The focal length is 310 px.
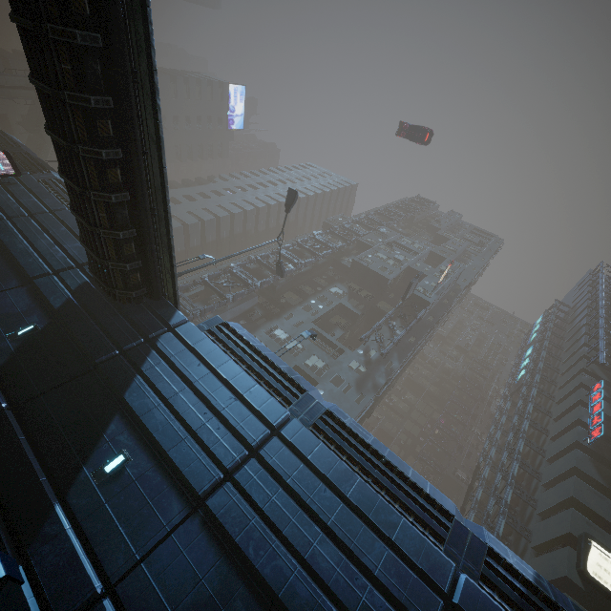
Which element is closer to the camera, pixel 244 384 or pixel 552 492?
pixel 244 384

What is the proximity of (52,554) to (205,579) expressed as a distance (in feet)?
11.2

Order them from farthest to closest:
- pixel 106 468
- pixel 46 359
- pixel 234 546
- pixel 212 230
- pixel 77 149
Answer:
pixel 212 230 → pixel 46 359 → pixel 77 149 → pixel 106 468 → pixel 234 546

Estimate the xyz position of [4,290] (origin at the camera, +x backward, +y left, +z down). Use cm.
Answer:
(-1256, 1239, -61)

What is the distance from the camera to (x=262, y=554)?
743 centimetres

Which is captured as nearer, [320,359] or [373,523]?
[373,523]

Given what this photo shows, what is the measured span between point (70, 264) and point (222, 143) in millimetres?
77694

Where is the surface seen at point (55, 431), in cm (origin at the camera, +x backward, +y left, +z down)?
(-886, 724, 364)

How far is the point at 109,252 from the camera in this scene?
1123 centimetres

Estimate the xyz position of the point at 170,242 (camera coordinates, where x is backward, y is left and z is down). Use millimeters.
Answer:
(-11648, 5151, -2384)

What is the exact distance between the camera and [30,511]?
23.7 feet

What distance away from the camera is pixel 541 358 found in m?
40.6

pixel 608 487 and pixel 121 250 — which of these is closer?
pixel 121 250

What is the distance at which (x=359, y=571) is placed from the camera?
7.69 metres

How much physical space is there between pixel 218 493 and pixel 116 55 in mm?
11945

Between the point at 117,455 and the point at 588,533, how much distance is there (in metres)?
28.6

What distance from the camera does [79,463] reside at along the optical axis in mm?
8352

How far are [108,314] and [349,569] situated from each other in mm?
11906

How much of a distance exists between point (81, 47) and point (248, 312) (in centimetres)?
2830

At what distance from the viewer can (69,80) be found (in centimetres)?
800

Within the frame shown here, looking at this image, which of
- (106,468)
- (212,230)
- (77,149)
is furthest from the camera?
(212,230)

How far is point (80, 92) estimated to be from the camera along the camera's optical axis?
27.0 feet

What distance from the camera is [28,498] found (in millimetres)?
7410
